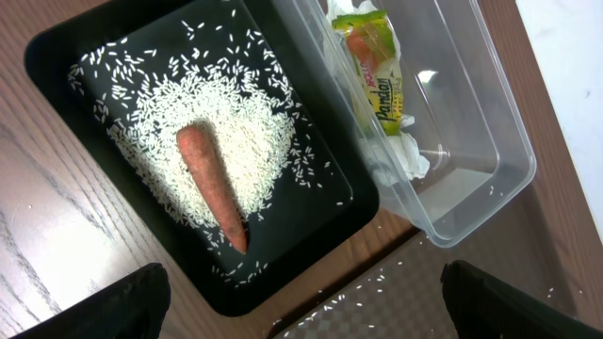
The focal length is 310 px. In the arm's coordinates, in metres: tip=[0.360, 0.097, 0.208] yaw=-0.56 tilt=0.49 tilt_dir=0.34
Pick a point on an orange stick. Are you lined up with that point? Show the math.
Orange stick: pixel (212, 184)
Going straight down, the gripper lands at: (233, 187)
Offset right in the picture ≈ -0.020 m
Offset up in the picture ≈ 0.007 m
Picture right, in the arm's axes = (cos(yaw), sin(yaw)) = (cos(-0.56), sin(-0.56)) = (0.847, -0.531)
Picture up, in the arm's axes = (-sin(yaw), cos(yaw)) = (0.531, 0.847)
Move = offset right * picture right + offset up * picture up = -0.020 * (0.847, -0.531) + 0.007 * (0.531, 0.847) = (-0.013, 0.017) m
Target = tip + move = (0.360, 0.097) + (-0.013, 0.017) = (0.347, 0.114) m
Distance to move = sqrt((-0.013)^2 + 0.017^2) = 0.021 m
Lined up (within 0.02 m)? 0.021 >= 0.02, so no
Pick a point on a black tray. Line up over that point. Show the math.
Black tray: pixel (57, 56)
Going straight down, the gripper lands at: (233, 187)
Offset right in the picture ≈ -0.136 m
Offset up in the picture ≈ 0.110 m
Picture right, in the arm's axes = (cos(yaw), sin(yaw)) = (cos(-0.56), sin(-0.56)) = (0.847, -0.531)
Picture up, in the arm's axes = (-sin(yaw), cos(yaw)) = (0.531, 0.847)
Move = offset right * picture right + offset up * picture up = -0.136 * (0.847, -0.531) + 0.110 * (0.531, 0.847) = (-0.057, 0.165) m
Target = tip + move = (0.360, 0.097) + (-0.057, 0.165) = (0.303, 0.262) m
Distance to move = sqrt((-0.057)^2 + 0.165^2) = 0.175 m
Lined up already (within 0.02 m)? 0.175 >= 0.02, so no
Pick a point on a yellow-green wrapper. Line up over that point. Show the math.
Yellow-green wrapper: pixel (382, 76)
Going straight down, the gripper lands at: (233, 187)
Offset right in the picture ≈ 0.136 m
Offset up in the picture ≈ 0.107 m
Picture right, in the arm's axes = (cos(yaw), sin(yaw)) = (cos(-0.56), sin(-0.56)) = (0.847, -0.531)
Picture up, in the arm's axes = (-sin(yaw), cos(yaw)) = (0.531, 0.847)
Move = offset right * picture right + offset up * picture up = 0.136 * (0.847, -0.531) + 0.107 * (0.531, 0.847) = (0.172, 0.018) m
Target = tip + move = (0.360, 0.097) + (0.172, 0.018) = (0.532, 0.115) m
Distance to move = sqrt(0.172^2 + 0.018^2) = 0.173 m
Lined up already (within 0.02 m)? 0.173 >= 0.02, so no
